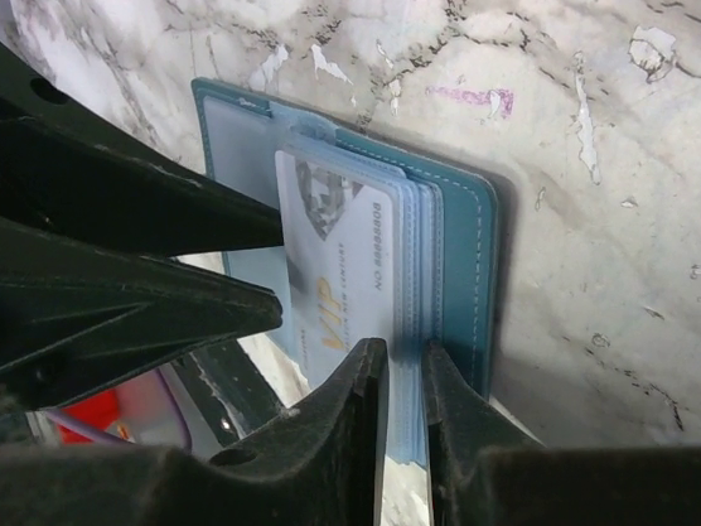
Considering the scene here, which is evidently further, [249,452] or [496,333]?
[496,333]

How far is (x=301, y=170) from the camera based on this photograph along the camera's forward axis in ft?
0.531

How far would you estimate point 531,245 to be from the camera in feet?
0.383

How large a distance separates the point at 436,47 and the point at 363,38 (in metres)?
0.027

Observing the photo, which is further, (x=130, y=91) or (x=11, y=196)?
(x=130, y=91)

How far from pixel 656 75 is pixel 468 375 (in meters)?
0.083

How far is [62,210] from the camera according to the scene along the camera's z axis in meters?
0.182

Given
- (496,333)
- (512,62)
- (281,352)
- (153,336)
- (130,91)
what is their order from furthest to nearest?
1. (130,91)
2. (281,352)
3. (153,336)
4. (496,333)
5. (512,62)

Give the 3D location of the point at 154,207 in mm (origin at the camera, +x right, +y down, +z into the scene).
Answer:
(-61, -17, 181)

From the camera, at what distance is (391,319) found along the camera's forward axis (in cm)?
14.9

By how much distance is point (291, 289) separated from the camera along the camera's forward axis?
7.55 inches

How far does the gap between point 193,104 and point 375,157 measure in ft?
0.453

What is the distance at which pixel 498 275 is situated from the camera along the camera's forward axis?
12.8cm

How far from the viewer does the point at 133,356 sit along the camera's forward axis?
17.8 cm

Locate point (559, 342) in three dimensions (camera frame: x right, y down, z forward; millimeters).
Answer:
(47, 18, 118)

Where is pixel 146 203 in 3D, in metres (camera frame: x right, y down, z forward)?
(-0.062, -0.018, 0.180)

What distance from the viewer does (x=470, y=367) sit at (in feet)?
0.447

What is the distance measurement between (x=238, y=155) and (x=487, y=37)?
0.397ft

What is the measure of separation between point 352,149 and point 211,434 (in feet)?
1.047

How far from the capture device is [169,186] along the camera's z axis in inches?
6.89

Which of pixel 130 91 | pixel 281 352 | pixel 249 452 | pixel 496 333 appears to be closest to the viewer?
pixel 249 452

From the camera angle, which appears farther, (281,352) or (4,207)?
(281,352)

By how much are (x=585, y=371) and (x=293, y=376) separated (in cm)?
16.4
